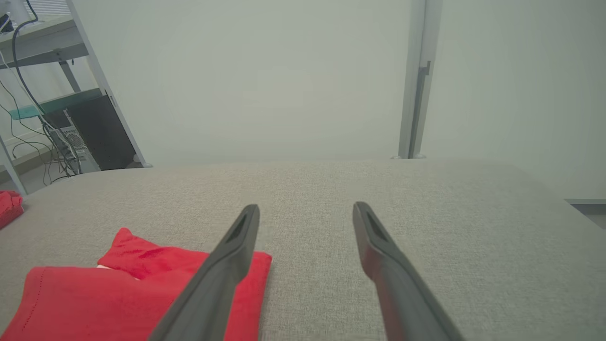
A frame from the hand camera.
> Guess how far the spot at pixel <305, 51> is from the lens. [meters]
0.63 m
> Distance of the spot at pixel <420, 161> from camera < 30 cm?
No
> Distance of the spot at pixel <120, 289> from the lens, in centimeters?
19 cm
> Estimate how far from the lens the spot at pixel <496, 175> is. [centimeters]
37 cm
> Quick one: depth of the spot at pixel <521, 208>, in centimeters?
29 cm
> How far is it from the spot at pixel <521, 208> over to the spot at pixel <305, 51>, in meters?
0.59 m
